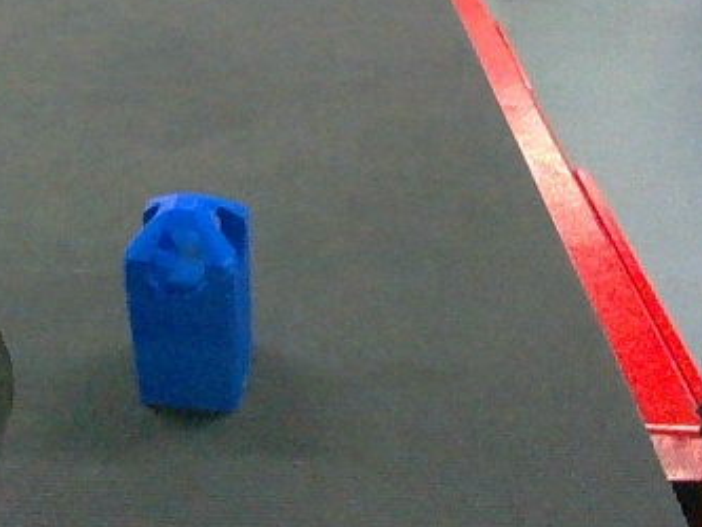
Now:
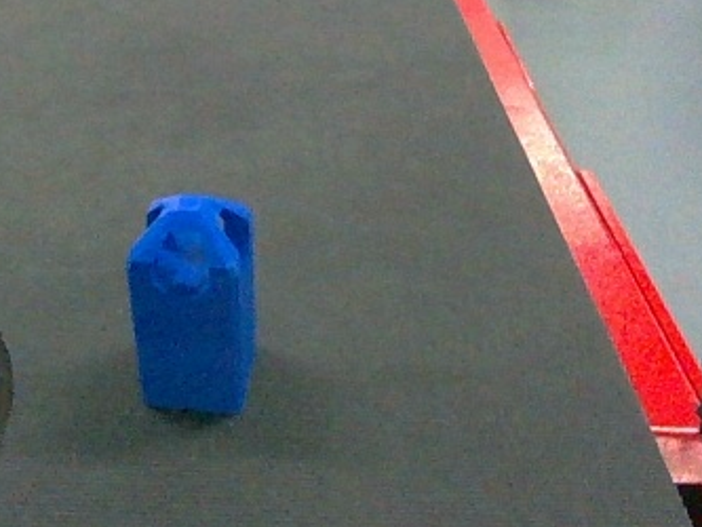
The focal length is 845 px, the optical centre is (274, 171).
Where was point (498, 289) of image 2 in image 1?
[495, 288]
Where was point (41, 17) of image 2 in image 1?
[39, 18]
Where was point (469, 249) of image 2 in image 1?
[465, 248]
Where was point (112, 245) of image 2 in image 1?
[109, 243]
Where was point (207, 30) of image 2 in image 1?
[205, 30]
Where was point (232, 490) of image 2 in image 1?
[229, 487]
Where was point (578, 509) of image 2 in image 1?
[574, 506]
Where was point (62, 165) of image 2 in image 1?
[59, 165]
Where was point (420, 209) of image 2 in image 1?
[417, 208]
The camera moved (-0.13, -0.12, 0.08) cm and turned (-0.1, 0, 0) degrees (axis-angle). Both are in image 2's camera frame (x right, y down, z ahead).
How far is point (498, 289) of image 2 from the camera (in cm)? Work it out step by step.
In image 1: (495, 288)
Lens distortion: small
With the camera's turn undone = (495, 288) rotated by (0.1, 0, 0) degrees = (495, 286)
Disparity in x = 495 − 498 = -3 px, too small to triangulate
Depth ≈ 44.6 cm
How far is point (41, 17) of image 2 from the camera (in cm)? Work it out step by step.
In image 1: (39, 18)
Lens distortion: small
With the camera's turn undone = (39, 18) rotated by (0.1, 0, 0) degrees = (39, 16)
Disparity in x = 39 − 41 = -2 px, too small to triangulate
Depth ≈ 80.4 cm
